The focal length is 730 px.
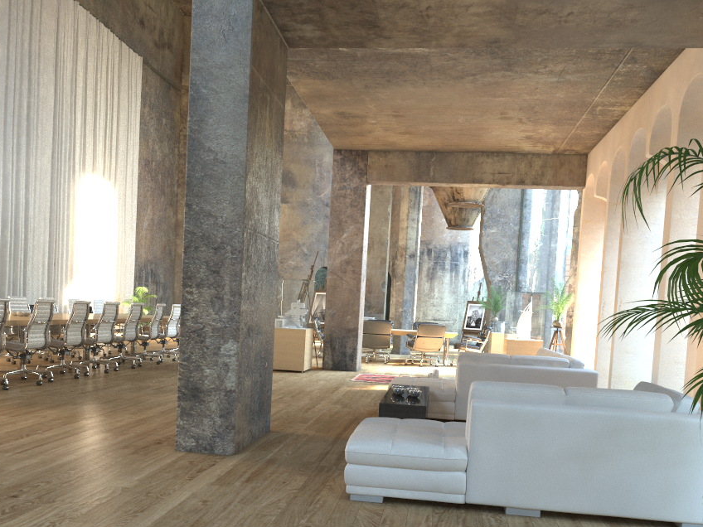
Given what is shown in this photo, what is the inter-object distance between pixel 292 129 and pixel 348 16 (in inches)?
853

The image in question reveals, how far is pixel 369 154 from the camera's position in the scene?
42.5ft

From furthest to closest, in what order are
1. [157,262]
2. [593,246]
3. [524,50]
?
[157,262]
[593,246]
[524,50]

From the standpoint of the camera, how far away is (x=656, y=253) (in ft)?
31.2

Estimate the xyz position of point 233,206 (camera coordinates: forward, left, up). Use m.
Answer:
(5.22, 0.84, 0.39)

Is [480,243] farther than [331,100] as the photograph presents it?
Yes

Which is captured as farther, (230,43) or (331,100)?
(331,100)

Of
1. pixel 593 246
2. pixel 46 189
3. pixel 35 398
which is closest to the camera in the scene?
pixel 35 398

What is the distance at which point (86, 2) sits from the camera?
2061 cm

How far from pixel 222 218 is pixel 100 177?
1720 centimetres

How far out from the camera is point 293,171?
88.4ft

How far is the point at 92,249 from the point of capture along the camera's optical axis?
20.6 m

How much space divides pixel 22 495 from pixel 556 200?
26.6m

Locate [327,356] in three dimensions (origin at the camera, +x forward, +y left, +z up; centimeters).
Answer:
(1279, 43, -165)

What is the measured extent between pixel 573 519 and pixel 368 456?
1181 millimetres

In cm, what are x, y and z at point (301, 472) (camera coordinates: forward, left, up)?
(467, 33, -138)

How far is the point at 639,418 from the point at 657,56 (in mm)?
5243

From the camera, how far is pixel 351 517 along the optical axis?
370cm

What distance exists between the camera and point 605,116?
33.4ft

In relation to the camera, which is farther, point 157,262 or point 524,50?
point 157,262

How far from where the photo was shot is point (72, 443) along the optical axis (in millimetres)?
5185

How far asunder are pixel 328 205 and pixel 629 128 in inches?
715

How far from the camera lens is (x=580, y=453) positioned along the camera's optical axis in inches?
153
